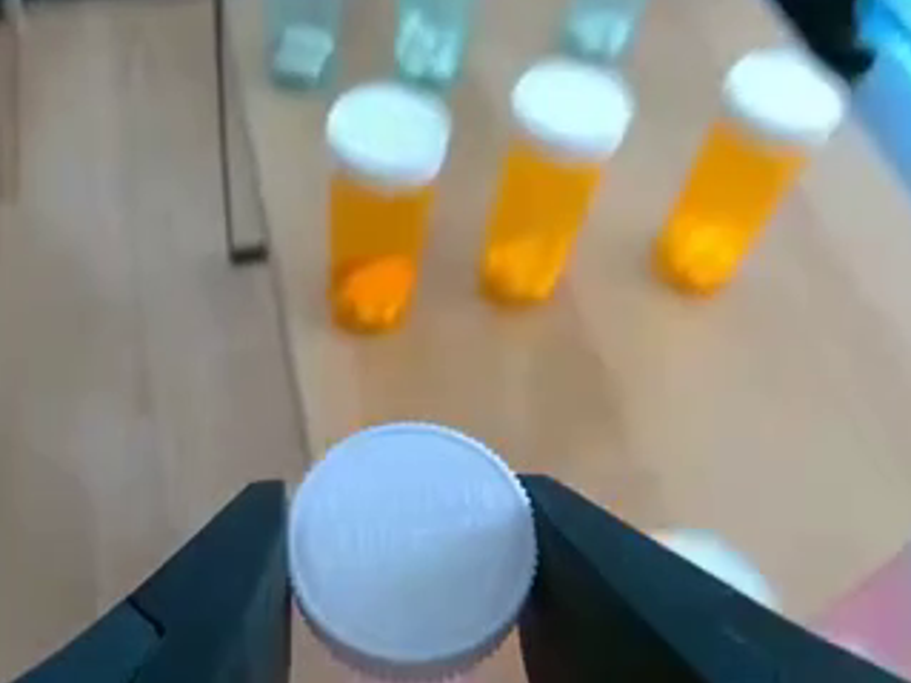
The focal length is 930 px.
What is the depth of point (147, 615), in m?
0.071
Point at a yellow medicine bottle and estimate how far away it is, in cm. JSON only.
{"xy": [389, 118], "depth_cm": 19.9}
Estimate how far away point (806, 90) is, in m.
0.212
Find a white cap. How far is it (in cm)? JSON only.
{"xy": [412, 538], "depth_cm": 9.3}
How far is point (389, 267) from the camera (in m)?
0.227
